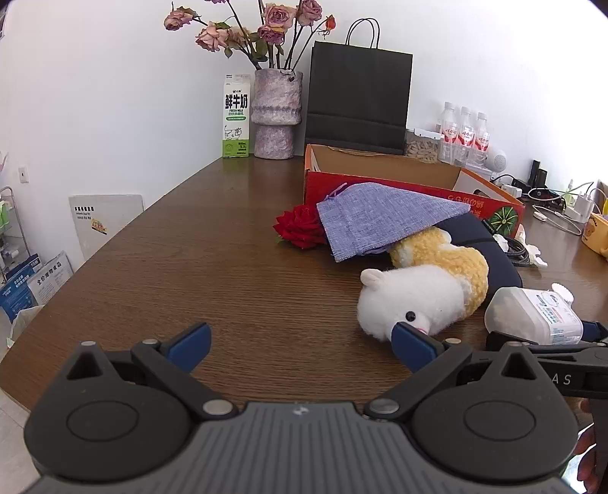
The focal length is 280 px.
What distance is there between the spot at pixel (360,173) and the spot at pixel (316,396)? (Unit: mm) 469 mm
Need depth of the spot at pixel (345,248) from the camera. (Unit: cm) 26.5 cm
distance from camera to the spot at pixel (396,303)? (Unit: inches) 7.0 in
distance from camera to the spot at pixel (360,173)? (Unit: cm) 54.1 cm
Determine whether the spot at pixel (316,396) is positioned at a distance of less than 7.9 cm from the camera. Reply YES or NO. NO
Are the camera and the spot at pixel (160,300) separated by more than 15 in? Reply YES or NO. NO
